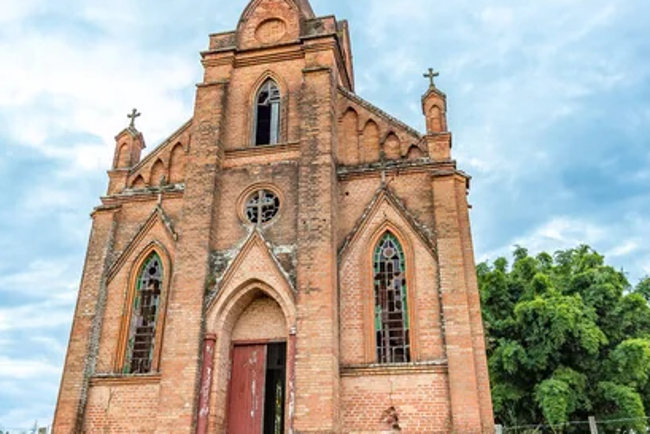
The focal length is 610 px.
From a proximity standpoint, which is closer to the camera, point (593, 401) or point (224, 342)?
point (224, 342)

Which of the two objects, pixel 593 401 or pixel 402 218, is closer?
pixel 402 218

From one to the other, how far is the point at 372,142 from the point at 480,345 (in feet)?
21.9

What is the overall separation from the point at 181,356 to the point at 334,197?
5.64 metres

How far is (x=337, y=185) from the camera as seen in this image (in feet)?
56.2

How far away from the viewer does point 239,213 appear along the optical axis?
16.7 meters

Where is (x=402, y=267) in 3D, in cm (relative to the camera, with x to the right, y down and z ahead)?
(201, 131, 1581)

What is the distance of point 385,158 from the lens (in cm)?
1753

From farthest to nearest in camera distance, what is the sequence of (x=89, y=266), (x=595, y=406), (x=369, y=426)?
1. (x=595, y=406)
2. (x=89, y=266)
3. (x=369, y=426)

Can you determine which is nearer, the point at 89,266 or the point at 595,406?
the point at 89,266

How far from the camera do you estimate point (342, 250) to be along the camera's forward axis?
1616 centimetres

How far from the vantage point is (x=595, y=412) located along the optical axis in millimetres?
20358

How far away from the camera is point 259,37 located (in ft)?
63.4

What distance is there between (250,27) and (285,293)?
9160 mm

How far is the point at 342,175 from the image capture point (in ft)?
56.5

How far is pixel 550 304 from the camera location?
66.8ft

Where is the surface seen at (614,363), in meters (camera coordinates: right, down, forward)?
(9.43, 4.76, 20.07)

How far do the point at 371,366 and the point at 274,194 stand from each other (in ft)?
17.5

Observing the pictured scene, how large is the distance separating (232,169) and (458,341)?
25.5ft

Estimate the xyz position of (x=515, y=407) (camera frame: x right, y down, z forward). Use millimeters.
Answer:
(6455, 6453, 20844)

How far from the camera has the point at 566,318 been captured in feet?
64.8

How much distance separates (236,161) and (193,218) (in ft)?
7.34

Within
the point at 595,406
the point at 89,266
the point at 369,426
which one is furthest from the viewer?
the point at 595,406
